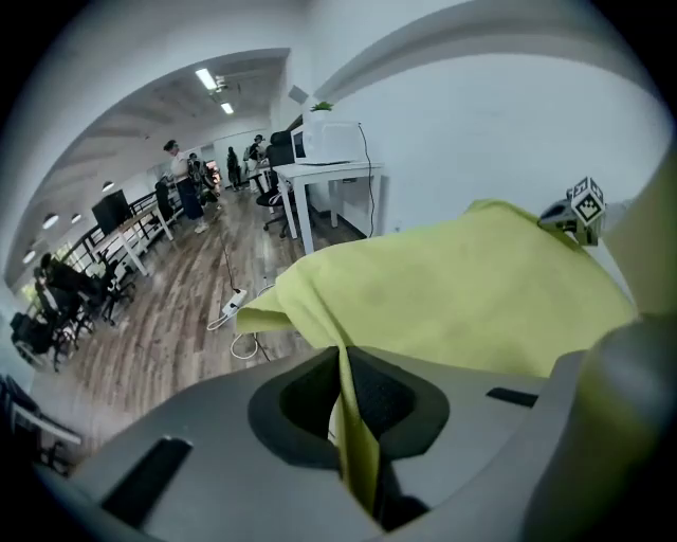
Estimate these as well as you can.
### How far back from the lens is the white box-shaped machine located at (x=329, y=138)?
The camera is 71.1 centimeters from the white box-shaped machine located at (x=329, y=138).

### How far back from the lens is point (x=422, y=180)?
The camera is 73.5 centimeters from point (x=422, y=180).

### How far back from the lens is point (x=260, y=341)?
The camera is 83.0 centimeters from point (x=260, y=341).

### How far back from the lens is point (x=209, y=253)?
The camera is 159.9 centimeters from point (x=209, y=253).

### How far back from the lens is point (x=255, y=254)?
The camera is 150.7 centimeters from point (x=255, y=254).

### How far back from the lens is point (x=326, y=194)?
The camera is 175.1 centimeters from point (x=326, y=194).

